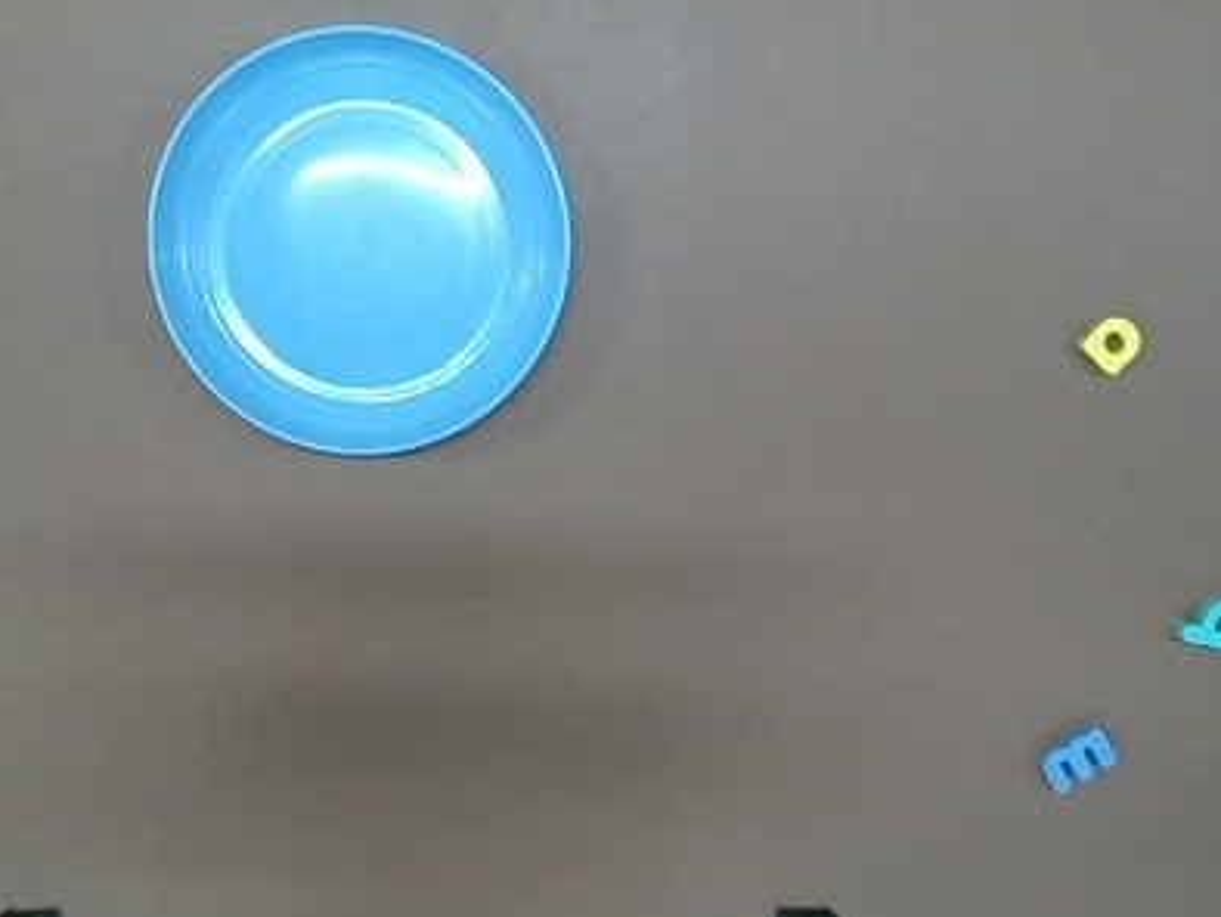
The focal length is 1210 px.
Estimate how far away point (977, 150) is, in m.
0.580
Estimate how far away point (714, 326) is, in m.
0.593
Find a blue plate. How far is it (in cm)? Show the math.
Location: (361, 221)
Edge pixels: (359, 29), (359, 453)
Size in the image = 453 - 29 = 424 px
Physical size ≈ 19.6 cm
Distance = focal length · physical size / size in the image = 1210 · 19.6 / 424 = 55.9 cm
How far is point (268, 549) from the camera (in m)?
0.605
